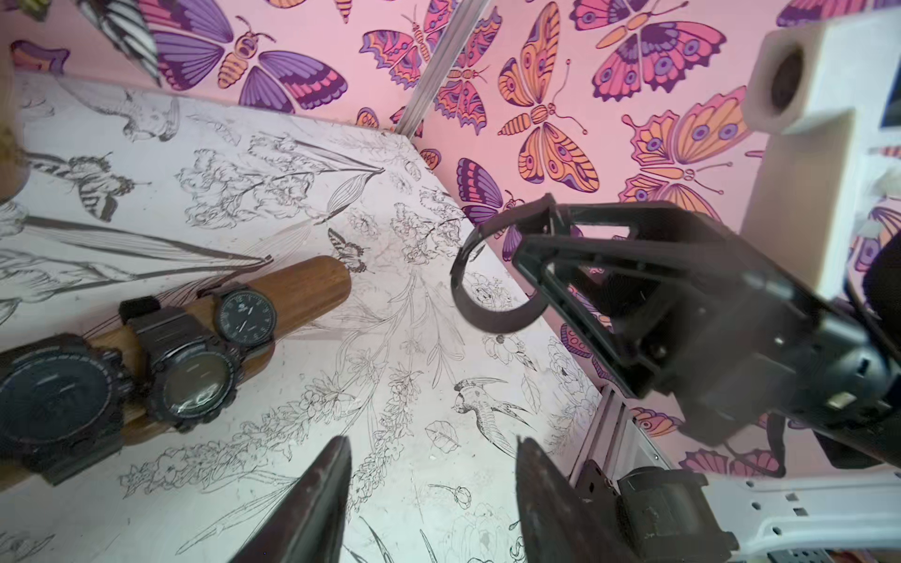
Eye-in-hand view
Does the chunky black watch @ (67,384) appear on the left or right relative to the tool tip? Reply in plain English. Should be left.
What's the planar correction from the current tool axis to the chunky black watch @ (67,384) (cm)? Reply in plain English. Go 18.4 cm left and 2.9 cm down.
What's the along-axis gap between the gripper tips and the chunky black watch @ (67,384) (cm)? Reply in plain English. Close to 5.6 cm.
